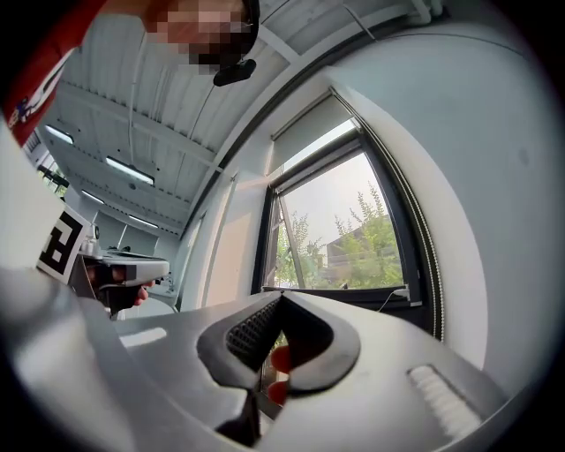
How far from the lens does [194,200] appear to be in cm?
260.7

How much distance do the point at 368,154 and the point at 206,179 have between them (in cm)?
232.0

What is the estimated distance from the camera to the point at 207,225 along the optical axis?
1413mm

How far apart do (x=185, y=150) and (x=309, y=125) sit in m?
1.697

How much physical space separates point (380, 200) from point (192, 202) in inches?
130.33

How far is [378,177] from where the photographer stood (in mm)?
421

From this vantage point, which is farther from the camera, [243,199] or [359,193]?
[243,199]

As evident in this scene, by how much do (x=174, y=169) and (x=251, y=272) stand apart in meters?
2.637

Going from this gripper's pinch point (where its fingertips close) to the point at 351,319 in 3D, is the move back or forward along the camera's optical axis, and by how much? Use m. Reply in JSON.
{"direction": "back", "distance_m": 0.047}

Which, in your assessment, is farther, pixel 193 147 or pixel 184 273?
pixel 184 273

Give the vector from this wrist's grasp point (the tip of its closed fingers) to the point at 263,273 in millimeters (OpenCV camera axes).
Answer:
(-93, 203, 598)

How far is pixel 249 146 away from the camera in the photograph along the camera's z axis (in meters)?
1.013

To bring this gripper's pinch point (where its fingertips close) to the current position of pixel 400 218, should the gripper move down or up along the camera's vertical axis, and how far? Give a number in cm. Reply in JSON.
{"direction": "up", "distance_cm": 7.8}

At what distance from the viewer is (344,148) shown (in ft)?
2.042

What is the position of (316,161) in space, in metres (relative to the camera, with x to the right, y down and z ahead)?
(0.204, -0.386, 0.726)

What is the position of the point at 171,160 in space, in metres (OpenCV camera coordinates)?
(-1.937, -1.170, 1.810)

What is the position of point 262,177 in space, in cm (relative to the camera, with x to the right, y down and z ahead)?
(-14.6, -37.1, 97.5)

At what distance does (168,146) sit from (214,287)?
2398 mm

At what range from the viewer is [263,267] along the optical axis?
0.716m

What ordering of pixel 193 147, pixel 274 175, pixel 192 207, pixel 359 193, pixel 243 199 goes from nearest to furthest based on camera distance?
pixel 359 193 < pixel 243 199 < pixel 274 175 < pixel 193 147 < pixel 192 207

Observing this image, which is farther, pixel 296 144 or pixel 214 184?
pixel 214 184

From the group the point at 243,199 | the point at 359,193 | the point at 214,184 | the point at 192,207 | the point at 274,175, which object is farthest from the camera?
the point at 192,207

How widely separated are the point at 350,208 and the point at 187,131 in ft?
7.260

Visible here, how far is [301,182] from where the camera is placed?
896 millimetres

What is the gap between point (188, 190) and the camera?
8.415 ft

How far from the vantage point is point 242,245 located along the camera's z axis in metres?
0.711

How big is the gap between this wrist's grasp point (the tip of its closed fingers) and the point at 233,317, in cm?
4.6
